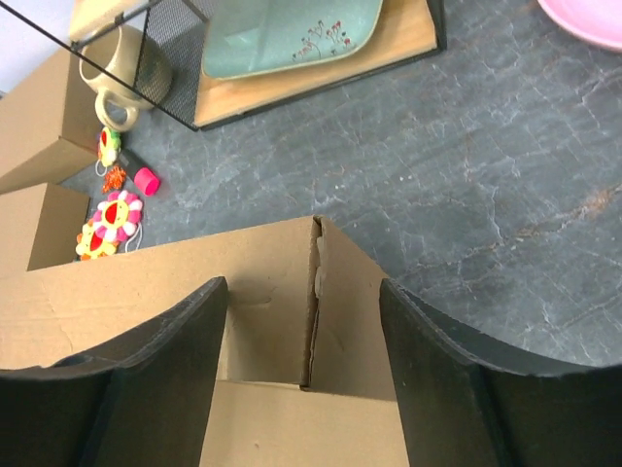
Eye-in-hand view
Question: To put the pink plate at <595, 19> at the image centre by sliding the object itself, should it move left or right?
Answer: left

Question: Bucketing x into two bins where bin 0 is the right half, which does the part of the pink plate at <595, 19> fall in, column 0 or column 1?
Answer: column 0

Question: Would the beige mug at <126, 44> appear on the left or right if this photo were shown mirrored?
Answer: right

